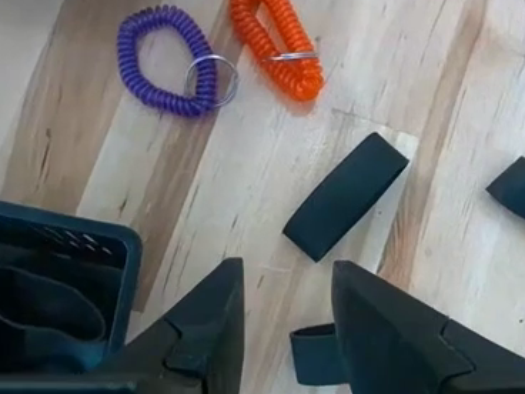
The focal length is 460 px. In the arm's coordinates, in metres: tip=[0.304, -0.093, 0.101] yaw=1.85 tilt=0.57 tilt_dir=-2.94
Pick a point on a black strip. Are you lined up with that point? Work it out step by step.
Black strip: pixel (358, 180)
Going straight down, the gripper lands at: (256, 295)
Offset right in the picture ≈ 0.041 m
Offset up in the picture ≈ 0.046 m
Picture right, in the arm's axes = (cos(yaw), sin(yaw)) = (cos(1.85), sin(1.85)) = (-0.276, 0.961)
Picture up, in the arm's axes = (-sin(yaw), cos(yaw)) = (-0.961, -0.276)
Move = offset right × picture right + offset up × picture up = 0.041 × (-0.276, 0.961) + 0.046 × (-0.961, -0.276) = (-0.056, 0.027) m
Goal = tip + move = (0.304, -0.093) + (-0.056, 0.027) = (0.248, -0.066) m
Distance to move = √((-0.056)² + 0.027²) = 0.062 m
Lined up (within 0.02 m)? 0.062 ≥ 0.02, so no
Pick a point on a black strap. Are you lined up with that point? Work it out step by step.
Black strap: pixel (314, 343)
Going straight down, the gripper lands at: (256, 295)
Offset right in the picture ≈ 0.022 m
Offset up in the picture ≈ -0.019 m
Picture right, in the arm's axes = (cos(yaw), sin(yaw)) = (cos(1.85), sin(1.85)) = (-0.276, 0.961)
Picture up, in the arm's axes = (-sin(yaw), cos(yaw)) = (-0.961, -0.276)
Move = offset right × picture right + offset up × picture up = 0.022 × (-0.276, 0.961) + (-0.019) × (-0.961, -0.276) = (0.012, 0.026) m
Goal = tip + move = (0.304, -0.093) + (0.012, 0.026) = (0.316, -0.067) m
Distance to move = √(0.012² + 0.026²) = 0.029 m
Lined up (within 0.02 m)? 0.029 ≥ 0.02, so no
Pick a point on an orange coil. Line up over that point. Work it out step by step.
Orange coil: pixel (294, 74)
Going straight down, the gripper lands at: (256, 295)
Offset right in the picture ≈ 0.016 m
Offset up in the picture ≈ 0.091 m
Picture right, in the arm's axes = (cos(yaw), sin(yaw)) = (cos(1.85), sin(1.85)) = (-0.276, 0.961)
Picture up, in the arm's axes = (-sin(yaw), cos(yaw)) = (-0.961, -0.276)
Move = offset right × picture right + offset up × picture up = 0.016 × (-0.276, 0.961) + 0.091 × (-0.961, -0.276) = (-0.092, -0.010) m
Goal = tip + move = (0.304, -0.093) + (-0.092, -0.010) = (0.212, -0.103) m
Distance to move = √((-0.092)² + (-0.010)²) = 0.093 m
Lined up before the move (within 0.02 m)? 0.093 ≥ 0.02, so no
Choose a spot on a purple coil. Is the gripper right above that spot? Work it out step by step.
Purple coil: pixel (156, 17)
Going straight down, the gripper lands at: (256, 295)
Offset right in the picture ≈ -0.045 m
Offset up in the picture ≈ 0.121 m
Picture right, in the arm's axes = (cos(yaw), sin(yaw)) = (cos(1.85), sin(1.85)) = (-0.276, 0.961)
Picture up, in the arm's axes = (-sin(yaw), cos(yaw)) = (-0.961, -0.276)
Move = offset right × picture right + offset up × picture up = -0.045 × (-0.276, 0.961) + 0.121 × (-0.961, -0.276) = (-0.104, -0.077) m
Goal = tip + move = (0.304, -0.093) + (-0.104, -0.077) = (0.200, -0.170) m
Distance to move = √((-0.104)² + (-0.077)²) = 0.129 m
Lined up (within 0.02 m)? 0.129 ≥ 0.02, so no
